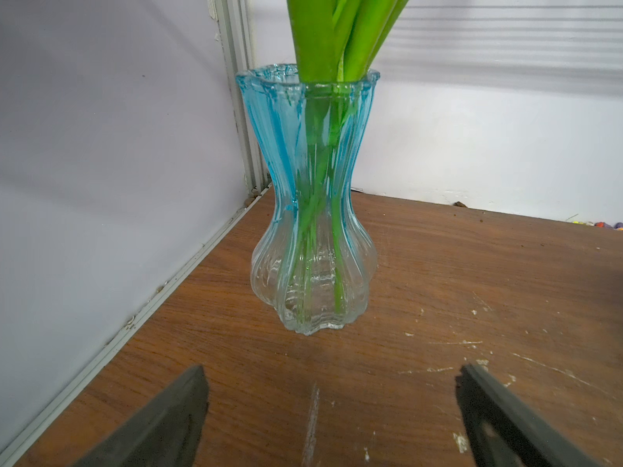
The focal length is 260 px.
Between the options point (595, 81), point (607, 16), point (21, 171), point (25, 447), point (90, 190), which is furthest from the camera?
point (595, 81)

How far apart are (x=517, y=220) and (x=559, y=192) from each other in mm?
93

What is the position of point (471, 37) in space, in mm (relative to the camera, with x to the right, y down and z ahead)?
(221, -253, 343)

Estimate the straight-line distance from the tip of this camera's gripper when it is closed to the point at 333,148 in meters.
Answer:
0.116

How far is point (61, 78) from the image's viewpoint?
228 mm

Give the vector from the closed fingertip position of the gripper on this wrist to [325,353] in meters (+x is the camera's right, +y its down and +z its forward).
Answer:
(0.006, 0.050, 0.136)

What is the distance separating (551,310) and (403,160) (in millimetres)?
285

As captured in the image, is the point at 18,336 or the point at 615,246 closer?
the point at 18,336

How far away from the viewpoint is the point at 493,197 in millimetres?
419

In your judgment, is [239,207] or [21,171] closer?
[21,171]

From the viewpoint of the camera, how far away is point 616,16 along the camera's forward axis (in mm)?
292

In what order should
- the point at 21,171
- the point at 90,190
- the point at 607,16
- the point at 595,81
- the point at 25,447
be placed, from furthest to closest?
the point at 595,81 → the point at 607,16 → the point at 90,190 → the point at 21,171 → the point at 25,447

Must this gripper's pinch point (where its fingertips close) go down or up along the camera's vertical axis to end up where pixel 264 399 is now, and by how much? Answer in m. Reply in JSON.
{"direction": "down", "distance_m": 0.070}

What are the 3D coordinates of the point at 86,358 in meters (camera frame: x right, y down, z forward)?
(-0.223, 0.116, 0.279)

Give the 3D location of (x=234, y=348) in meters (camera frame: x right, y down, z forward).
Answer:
(-0.067, 0.096, 0.240)

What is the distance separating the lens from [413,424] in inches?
7.35

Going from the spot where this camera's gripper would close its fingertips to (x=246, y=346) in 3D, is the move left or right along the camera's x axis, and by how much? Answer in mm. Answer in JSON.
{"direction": "left", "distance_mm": 64}

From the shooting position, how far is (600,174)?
1.188 ft

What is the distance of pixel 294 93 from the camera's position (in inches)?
5.20

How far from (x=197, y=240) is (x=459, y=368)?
36.4 centimetres

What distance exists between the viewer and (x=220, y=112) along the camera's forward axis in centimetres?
41.7

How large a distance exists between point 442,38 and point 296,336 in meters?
0.412

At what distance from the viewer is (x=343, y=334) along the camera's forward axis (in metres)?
0.245

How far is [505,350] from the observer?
0.732ft

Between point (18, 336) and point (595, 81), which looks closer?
point (18, 336)

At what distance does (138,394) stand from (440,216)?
15.80 inches

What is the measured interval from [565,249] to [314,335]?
0.345 meters
